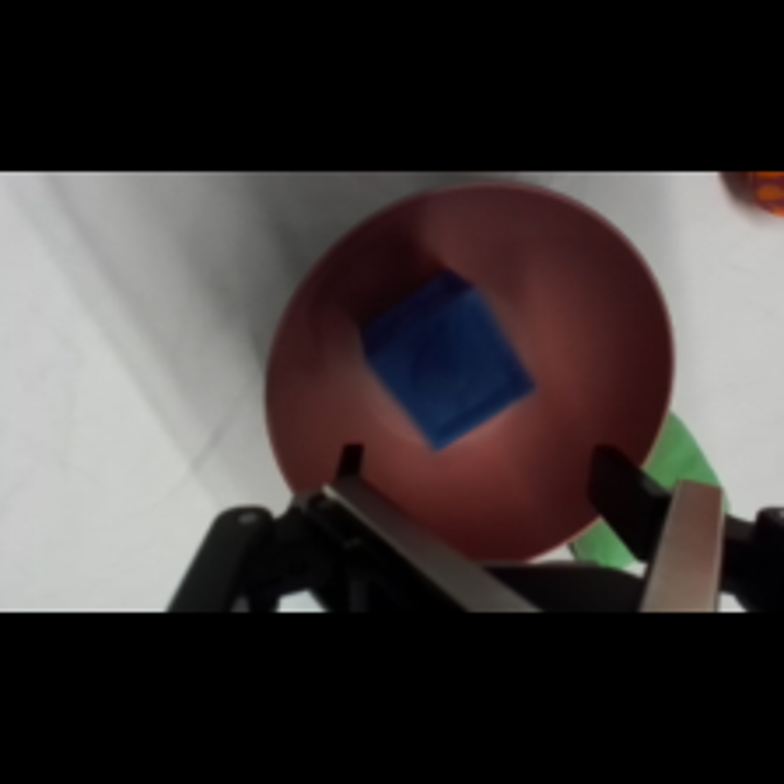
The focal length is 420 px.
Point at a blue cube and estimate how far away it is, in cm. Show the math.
Pixel: (442, 351)
Endpoints: (407, 302), (484, 419)
Size in pixels = sqrt((484 - 407)^2 + (419 - 302)^2) = 140 px
Physical size: about 6.4 cm
Distance = focal length * physical size / size in pixels = 420 * 6.4 / 140 = 19.2 cm
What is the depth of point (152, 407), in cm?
22.7
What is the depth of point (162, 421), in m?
0.230
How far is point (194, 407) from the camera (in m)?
0.229
